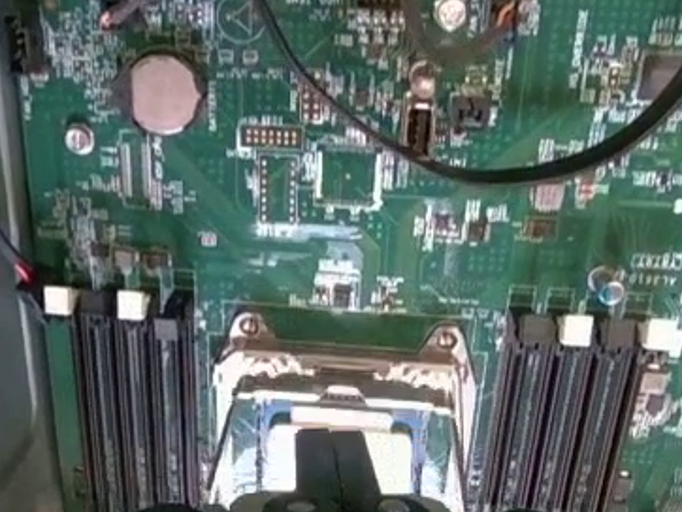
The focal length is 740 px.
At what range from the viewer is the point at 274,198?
20.1 centimetres

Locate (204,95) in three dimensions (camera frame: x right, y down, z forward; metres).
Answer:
(-0.035, -0.042, 0.189)

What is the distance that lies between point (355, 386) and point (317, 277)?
0.03 meters

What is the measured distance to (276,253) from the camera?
0.21m

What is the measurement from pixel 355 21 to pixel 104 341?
4.59 inches

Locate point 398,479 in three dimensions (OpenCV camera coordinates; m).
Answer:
(0.017, 0.067, 0.224)

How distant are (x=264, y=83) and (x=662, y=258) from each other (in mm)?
114

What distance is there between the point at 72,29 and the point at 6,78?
2.2cm

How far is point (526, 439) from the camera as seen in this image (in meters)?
0.22

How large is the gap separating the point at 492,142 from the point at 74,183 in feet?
0.37

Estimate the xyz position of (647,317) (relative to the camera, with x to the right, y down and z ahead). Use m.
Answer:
(0.083, 0.017, 0.209)

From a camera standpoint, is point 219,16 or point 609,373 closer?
point 219,16

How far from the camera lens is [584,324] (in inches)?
7.52

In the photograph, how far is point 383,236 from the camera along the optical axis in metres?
0.20

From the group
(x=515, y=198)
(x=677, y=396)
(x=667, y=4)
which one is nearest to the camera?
(x=667, y=4)

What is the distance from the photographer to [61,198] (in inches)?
8.02

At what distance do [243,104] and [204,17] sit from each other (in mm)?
24

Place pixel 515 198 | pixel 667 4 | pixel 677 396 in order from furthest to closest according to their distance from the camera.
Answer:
pixel 677 396 > pixel 515 198 > pixel 667 4

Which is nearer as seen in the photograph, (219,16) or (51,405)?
(219,16)

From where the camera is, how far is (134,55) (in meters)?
0.19

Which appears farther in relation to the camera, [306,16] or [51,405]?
[51,405]

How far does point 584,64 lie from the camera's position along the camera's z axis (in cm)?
18.5

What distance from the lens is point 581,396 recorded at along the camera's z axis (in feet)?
0.71
